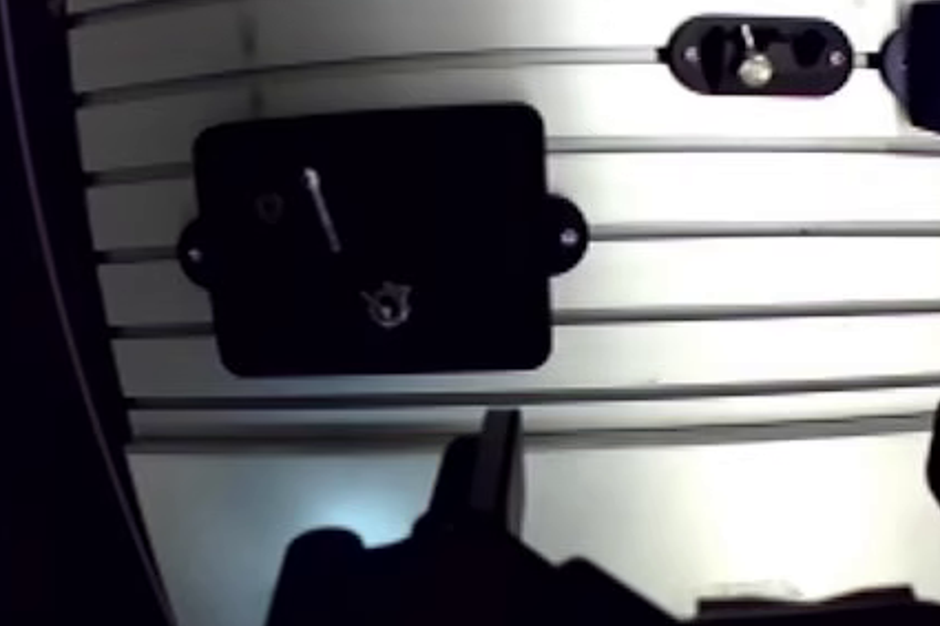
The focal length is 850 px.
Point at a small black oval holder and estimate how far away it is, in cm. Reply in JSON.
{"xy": [700, 60], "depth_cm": 43.7}
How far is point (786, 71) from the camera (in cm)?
43.9
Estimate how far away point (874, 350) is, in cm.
51.0
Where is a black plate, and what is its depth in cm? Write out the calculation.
Pixel: (370, 240)
Opposite edges: (378, 110), (386, 373)
Size in pixels = sqrt((386 - 378)**2 + (373 - 110)**2) = 263 px
Actual size ~ 15.2 cm
Distance from the camera = focal length * actual size / size in pixels = 850 * 15.2 / 263 = 49.1 cm
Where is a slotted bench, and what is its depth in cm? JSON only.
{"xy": [755, 326], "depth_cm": 50.2}
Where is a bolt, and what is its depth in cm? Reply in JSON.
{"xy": [753, 60], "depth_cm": 43.5}
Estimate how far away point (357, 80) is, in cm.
44.7
